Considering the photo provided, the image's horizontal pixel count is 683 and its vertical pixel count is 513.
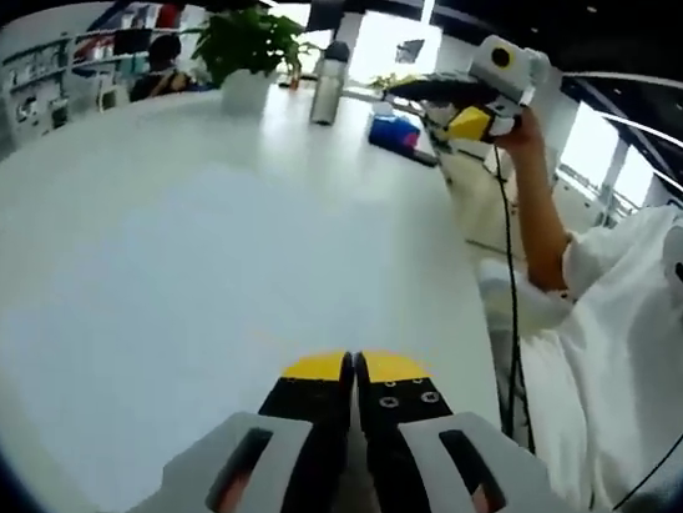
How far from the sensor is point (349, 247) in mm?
236

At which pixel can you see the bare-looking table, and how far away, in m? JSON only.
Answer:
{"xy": [190, 260], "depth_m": 0.179}

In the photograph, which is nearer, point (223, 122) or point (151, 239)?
point (151, 239)

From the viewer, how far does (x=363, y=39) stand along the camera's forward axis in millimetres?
3789

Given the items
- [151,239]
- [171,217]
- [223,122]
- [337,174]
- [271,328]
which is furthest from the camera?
[223,122]

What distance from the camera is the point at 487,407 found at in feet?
0.431

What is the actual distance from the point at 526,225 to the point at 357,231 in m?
0.307

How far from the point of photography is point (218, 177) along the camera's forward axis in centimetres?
29.3

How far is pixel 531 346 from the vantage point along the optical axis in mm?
258

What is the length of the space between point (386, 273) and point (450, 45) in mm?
5727

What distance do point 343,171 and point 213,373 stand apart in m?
0.335

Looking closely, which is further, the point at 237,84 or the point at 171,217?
the point at 237,84

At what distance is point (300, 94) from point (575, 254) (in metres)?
1.403

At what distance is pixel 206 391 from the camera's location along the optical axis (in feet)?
0.364

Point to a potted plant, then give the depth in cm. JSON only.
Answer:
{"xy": [246, 54], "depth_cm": 48.7}

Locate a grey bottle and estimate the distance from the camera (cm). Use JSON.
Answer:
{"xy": [329, 79], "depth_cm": 57.1}

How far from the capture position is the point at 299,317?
165 millimetres

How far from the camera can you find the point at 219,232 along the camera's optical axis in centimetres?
21.3

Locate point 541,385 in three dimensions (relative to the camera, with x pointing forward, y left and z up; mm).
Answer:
(190, -204, -138)

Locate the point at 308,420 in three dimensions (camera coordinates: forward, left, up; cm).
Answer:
(6.4, 1.0, -4.7)
